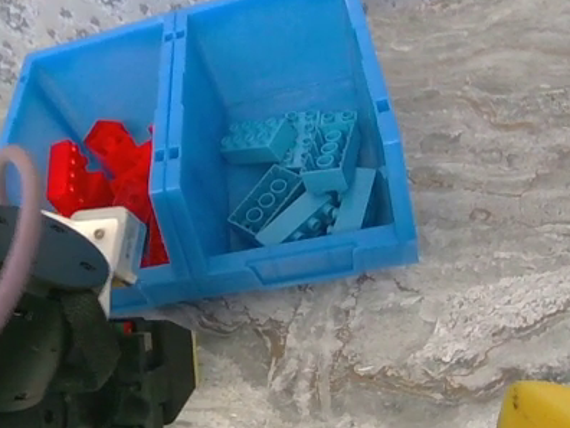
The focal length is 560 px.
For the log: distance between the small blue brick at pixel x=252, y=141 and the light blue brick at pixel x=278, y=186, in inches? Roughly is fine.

2 inches

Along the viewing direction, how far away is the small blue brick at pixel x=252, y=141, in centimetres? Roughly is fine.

47 centimetres

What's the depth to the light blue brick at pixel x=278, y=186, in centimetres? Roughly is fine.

46 centimetres

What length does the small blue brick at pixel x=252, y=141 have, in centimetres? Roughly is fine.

7 centimetres

